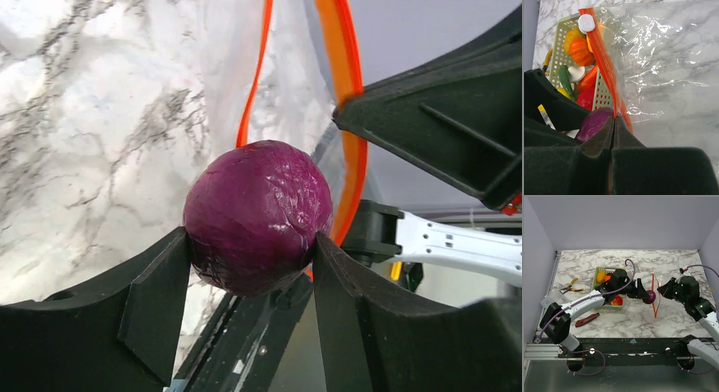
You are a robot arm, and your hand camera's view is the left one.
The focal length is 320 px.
### From this photo, how wide is the purple toy cabbage located at column 257, row 215, in millimetres?
65

### From the camera, how far is the purple toy cabbage located at column 257, row 215, in millimetres?
125

